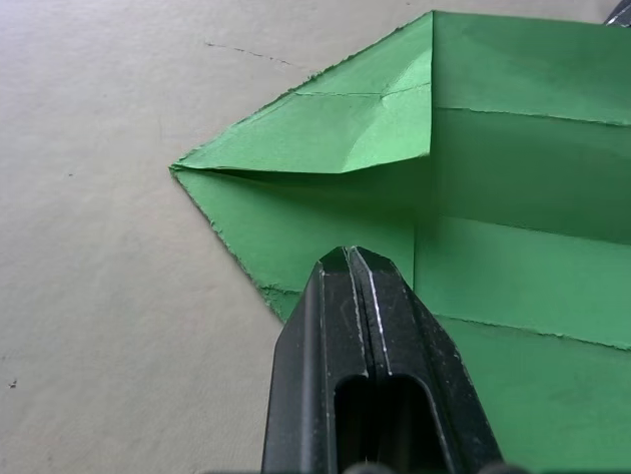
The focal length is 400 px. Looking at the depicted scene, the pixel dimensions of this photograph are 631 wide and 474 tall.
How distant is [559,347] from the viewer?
9.4 cm

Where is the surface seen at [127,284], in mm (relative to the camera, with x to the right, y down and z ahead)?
(-48, 12, 101)

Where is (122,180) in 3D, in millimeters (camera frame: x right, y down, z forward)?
(-57, -17, 116)

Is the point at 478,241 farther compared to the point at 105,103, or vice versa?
the point at 105,103

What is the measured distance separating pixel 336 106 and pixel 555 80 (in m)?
0.079

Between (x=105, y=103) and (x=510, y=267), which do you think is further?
(x=105, y=103)

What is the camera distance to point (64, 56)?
0.138m

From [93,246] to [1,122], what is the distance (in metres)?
0.055

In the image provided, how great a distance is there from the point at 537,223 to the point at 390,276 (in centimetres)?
6.3

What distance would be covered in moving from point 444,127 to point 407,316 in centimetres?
8.1

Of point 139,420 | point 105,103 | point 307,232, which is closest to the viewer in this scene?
point 139,420

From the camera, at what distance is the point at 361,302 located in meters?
0.070

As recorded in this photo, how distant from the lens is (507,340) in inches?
3.70

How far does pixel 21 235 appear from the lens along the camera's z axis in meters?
0.104

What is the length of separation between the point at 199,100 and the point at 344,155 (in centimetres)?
5.6

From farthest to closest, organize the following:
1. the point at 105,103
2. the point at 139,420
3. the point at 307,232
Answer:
the point at 105,103, the point at 307,232, the point at 139,420

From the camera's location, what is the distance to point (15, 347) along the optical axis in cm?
9.0

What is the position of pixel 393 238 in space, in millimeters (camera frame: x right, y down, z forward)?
(21, 0, 107)

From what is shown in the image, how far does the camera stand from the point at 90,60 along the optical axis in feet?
0.456

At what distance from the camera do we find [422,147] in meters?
0.118

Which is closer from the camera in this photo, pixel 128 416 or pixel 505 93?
pixel 128 416

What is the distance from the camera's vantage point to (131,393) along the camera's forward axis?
8.9cm

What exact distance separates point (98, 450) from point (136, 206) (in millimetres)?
62
